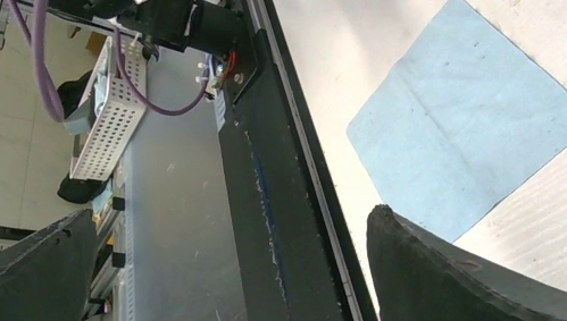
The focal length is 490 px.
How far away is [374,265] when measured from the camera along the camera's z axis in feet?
0.466

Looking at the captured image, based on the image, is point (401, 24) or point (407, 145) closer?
point (407, 145)

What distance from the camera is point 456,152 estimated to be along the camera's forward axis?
12.71 inches

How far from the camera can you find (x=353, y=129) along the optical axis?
408mm

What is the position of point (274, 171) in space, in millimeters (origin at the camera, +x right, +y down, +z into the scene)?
(-12, 11, 500)

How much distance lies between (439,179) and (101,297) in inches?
31.15

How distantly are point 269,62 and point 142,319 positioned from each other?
44.8 centimetres

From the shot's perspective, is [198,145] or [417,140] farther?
[198,145]

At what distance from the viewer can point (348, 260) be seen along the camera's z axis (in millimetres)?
388

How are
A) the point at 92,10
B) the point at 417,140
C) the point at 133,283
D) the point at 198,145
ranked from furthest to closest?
the point at 133,283, the point at 198,145, the point at 92,10, the point at 417,140

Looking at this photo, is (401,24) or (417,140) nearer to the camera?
(417,140)

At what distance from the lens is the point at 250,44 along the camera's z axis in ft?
1.936

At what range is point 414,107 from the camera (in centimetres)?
36.0

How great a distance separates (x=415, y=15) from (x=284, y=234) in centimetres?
22.3

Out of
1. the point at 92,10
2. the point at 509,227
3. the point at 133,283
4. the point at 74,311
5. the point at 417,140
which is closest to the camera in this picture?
the point at 74,311

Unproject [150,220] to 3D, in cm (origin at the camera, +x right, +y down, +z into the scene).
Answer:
(-22.1, 9.8, 77.7)

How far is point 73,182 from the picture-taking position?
2.751 m

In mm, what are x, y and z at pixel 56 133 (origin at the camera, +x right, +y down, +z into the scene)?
(-1407, -170, 2846)

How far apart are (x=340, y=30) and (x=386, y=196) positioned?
17.3 cm

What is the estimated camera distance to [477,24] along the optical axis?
1.083ft

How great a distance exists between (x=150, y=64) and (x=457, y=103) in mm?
767

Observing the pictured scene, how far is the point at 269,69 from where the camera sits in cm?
54.0

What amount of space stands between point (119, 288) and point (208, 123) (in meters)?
0.389
